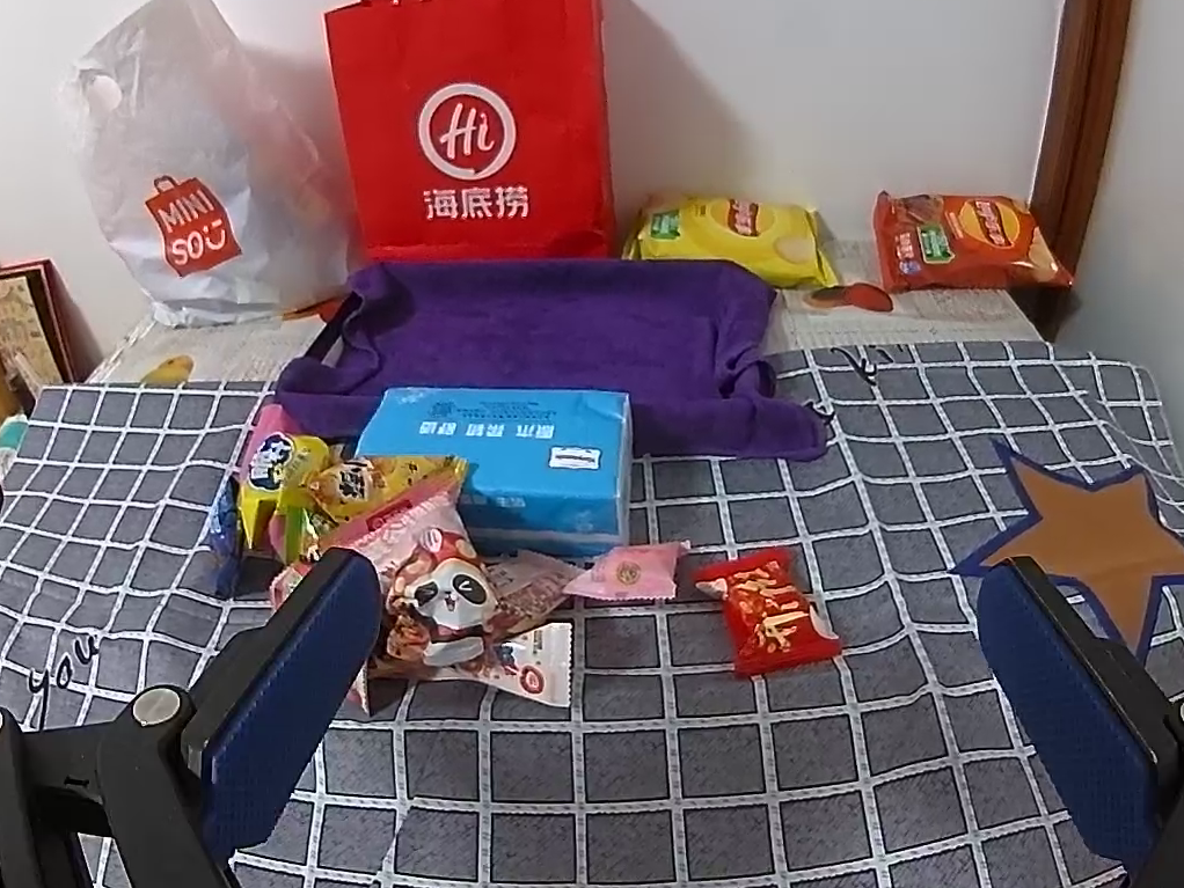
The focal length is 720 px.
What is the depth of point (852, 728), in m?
0.29
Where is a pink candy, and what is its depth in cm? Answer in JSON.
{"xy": [629, 571], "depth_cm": 32.8}
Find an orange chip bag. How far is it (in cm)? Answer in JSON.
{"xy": [965, 244], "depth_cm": 64.1}
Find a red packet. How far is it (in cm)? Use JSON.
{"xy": [772, 611], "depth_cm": 33.7}
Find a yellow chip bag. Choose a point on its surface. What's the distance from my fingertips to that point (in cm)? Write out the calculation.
Where the fingertips would meet: at (682, 549), depth: about 12.9 cm
Yellow chip bag: at (733, 239), depth: about 63.4 cm
Forward = object depth - fingertip depth = 63.4 - 12.9 = 50.5 cm
Right of the fingertips: about 5.0 cm
Down from the fingertips: about -13.8 cm
Total distance = sqrt(forward^2 + right^2 + down^2) = sqrt(50.5^2 + 5.0^2 + (-13.8)^2) = 52.6 cm
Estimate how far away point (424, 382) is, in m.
0.51
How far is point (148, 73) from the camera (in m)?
0.42
